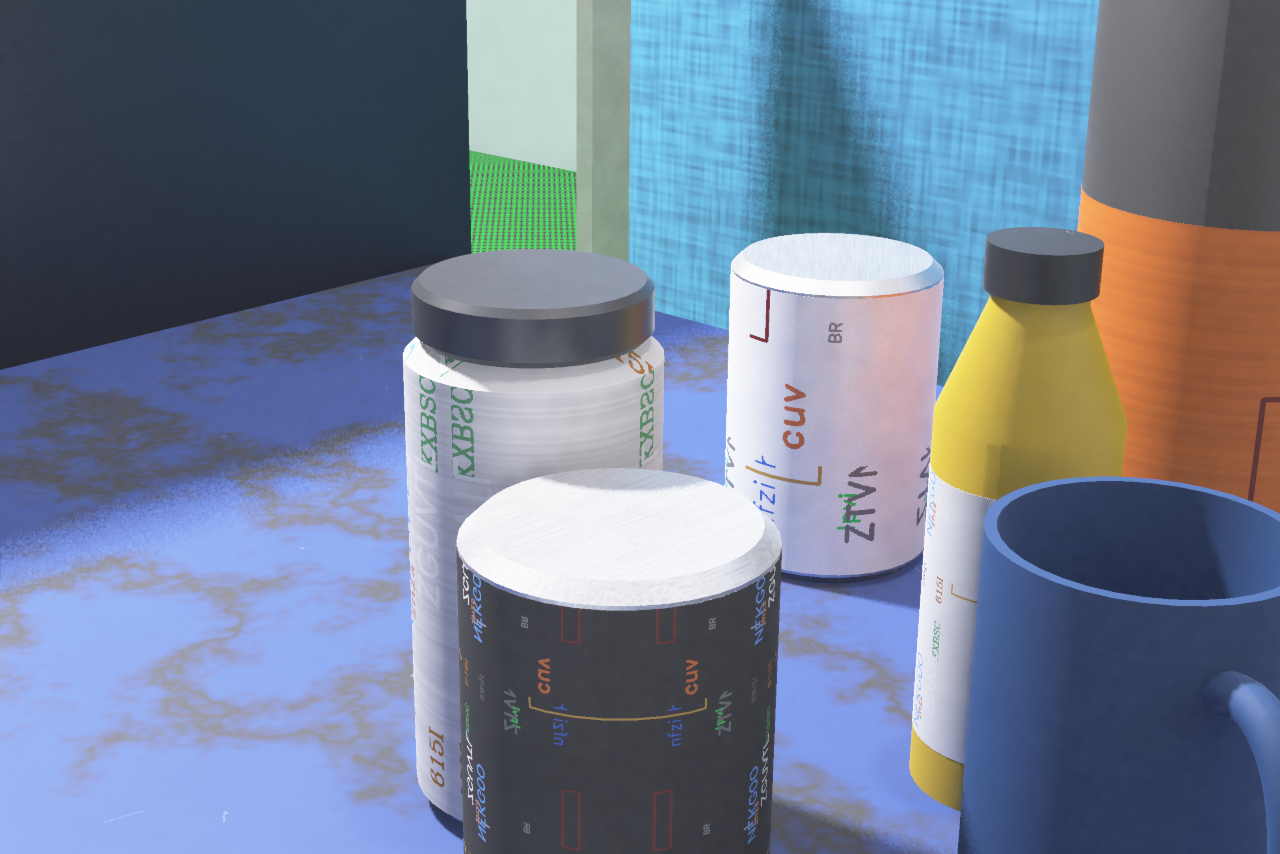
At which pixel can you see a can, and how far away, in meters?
(834,398), 0.629 meters

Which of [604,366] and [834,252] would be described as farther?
[834,252]

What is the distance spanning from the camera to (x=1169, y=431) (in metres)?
0.528

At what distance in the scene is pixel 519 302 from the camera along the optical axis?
453 millimetres

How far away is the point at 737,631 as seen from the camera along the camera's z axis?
405mm

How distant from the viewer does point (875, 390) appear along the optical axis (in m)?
0.630

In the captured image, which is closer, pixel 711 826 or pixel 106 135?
pixel 711 826

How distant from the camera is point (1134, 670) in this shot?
0.396 meters

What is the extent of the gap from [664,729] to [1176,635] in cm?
11.0

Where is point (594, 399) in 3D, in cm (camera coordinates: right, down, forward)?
(-1.1, -0.7, 45.6)

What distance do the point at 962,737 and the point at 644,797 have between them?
133 mm

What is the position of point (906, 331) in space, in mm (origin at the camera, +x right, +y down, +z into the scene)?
(90, -32, 628)

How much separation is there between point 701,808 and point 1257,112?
238 mm

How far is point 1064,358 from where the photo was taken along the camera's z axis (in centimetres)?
47.6

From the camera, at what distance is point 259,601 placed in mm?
638

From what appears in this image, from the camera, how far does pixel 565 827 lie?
411mm

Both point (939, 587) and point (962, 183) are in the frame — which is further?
point (962, 183)

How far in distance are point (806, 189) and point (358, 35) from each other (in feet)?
0.926
